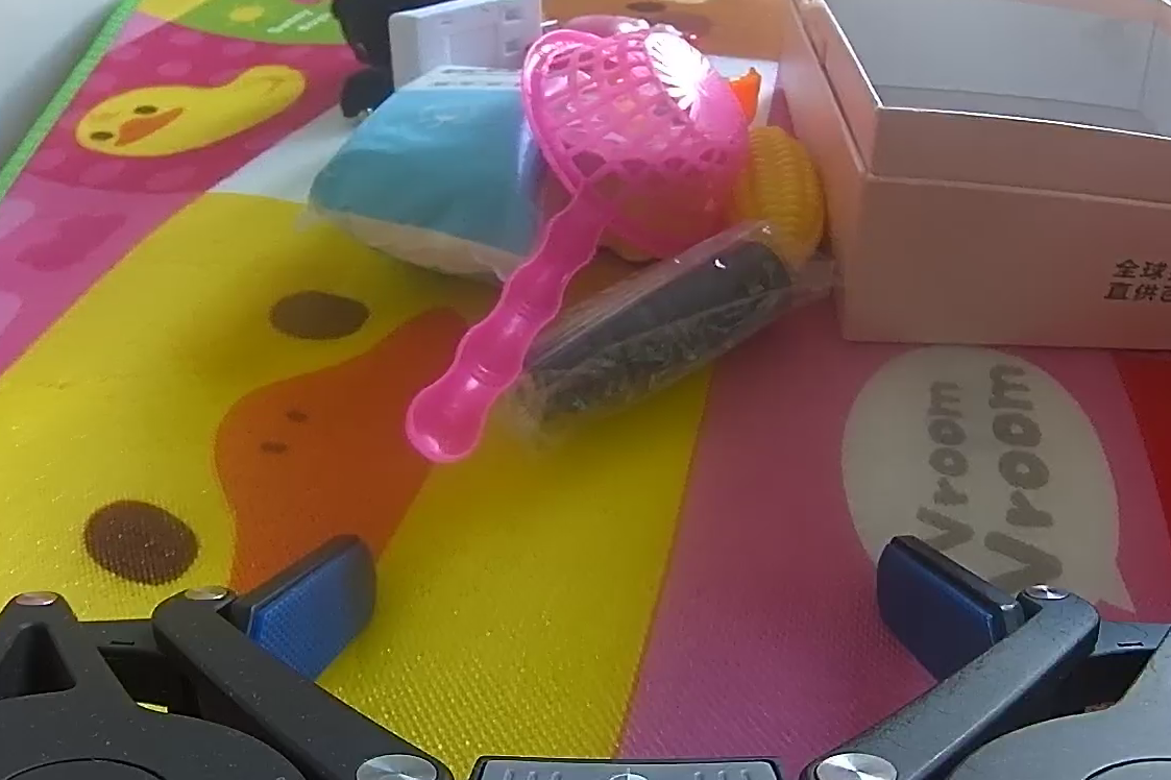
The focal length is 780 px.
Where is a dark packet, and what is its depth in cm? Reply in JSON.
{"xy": [664, 326], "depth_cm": 18.0}
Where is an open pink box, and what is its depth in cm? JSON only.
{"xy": [1115, 254], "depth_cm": 17.5}
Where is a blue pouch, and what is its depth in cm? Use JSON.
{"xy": [435, 169], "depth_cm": 19.5}
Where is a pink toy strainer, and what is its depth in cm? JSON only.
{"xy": [613, 140], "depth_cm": 19.4}
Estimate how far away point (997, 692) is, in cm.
7.0
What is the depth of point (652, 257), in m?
0.20
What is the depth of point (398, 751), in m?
0.06
